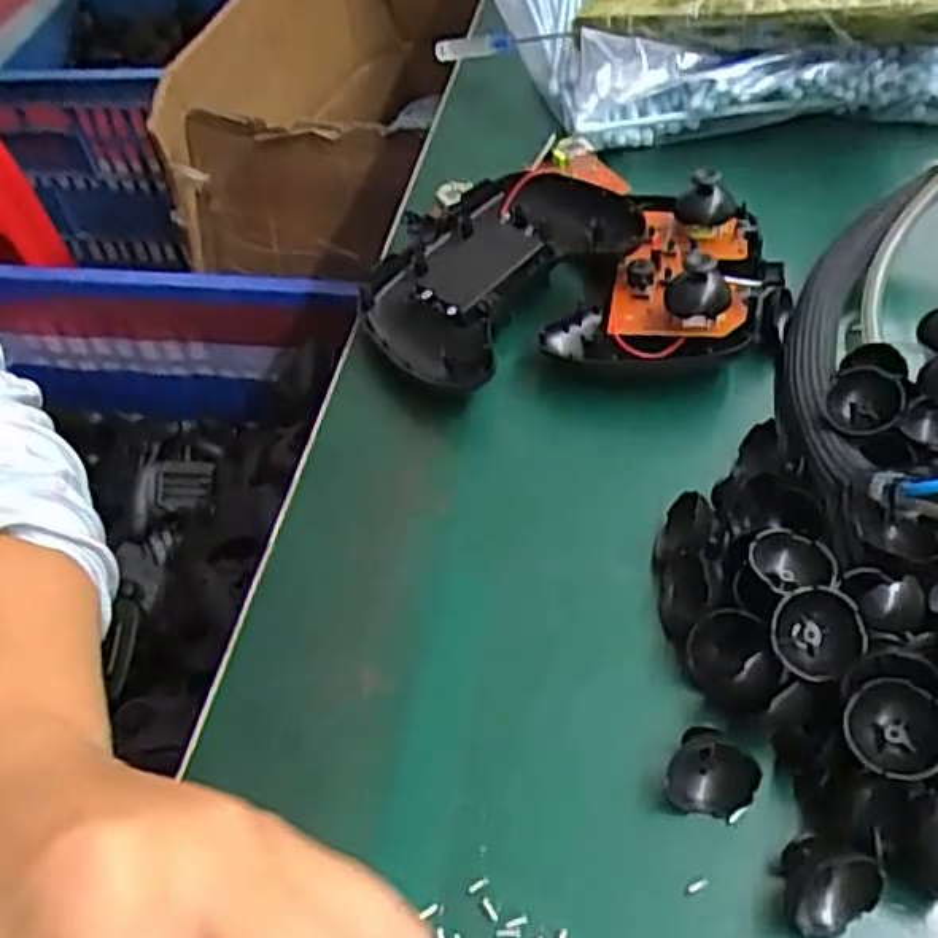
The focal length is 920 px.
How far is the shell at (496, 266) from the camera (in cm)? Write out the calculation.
Opposite edges: (396, 368), (600, 185)
Real size ≈ 12.3 cm
Size in pixels = √((600 − 396)² + (368 − 185)²) = 274 px
Depth = focal length × real size / size in pixels = 920 × 12.3 / 274 = 41.3 cm
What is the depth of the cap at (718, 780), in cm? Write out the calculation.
Opposite edges: (670, 759), (754, 797)
Real size ≈ 2.7 cm
Size in pixels = √((754 − 670)² + (797 − 759)²) = 92 px
Depth = focal length × real size / size in pixels = 920 × 2.7 / 92 = 27.0 cm
